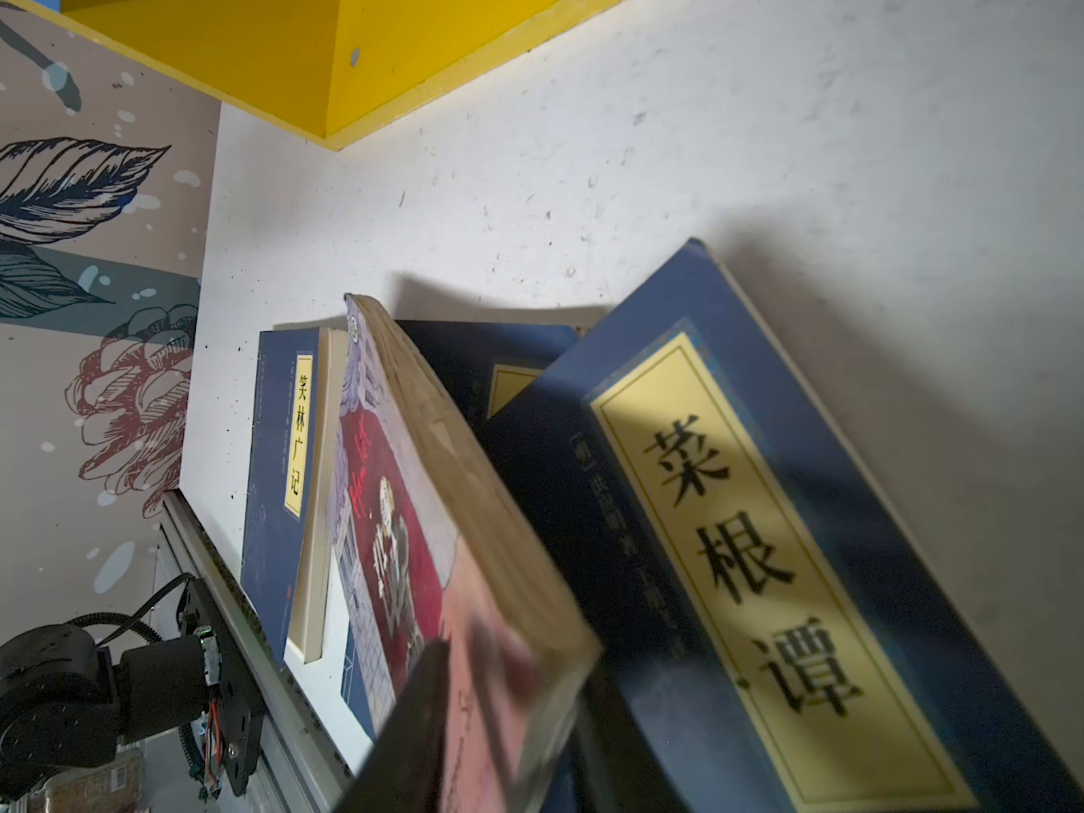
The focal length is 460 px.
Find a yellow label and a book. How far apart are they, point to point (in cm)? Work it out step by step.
Yellow label: pixel (852, 746), depth ≈ 8.5 cm
Book: pixel (812, 686), depth ≈ 8.9 cm
Offset in the image plane ≈ 0.9 cm
Depth offset = 8.9 − 8.5 = 0.4 cm
Total distance = √(offset in the image plane² + depth offset²) = √(0.9² + 0.4²) = 1.0 cm
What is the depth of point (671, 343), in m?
0.108
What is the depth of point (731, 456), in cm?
9.9
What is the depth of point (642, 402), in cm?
11.3
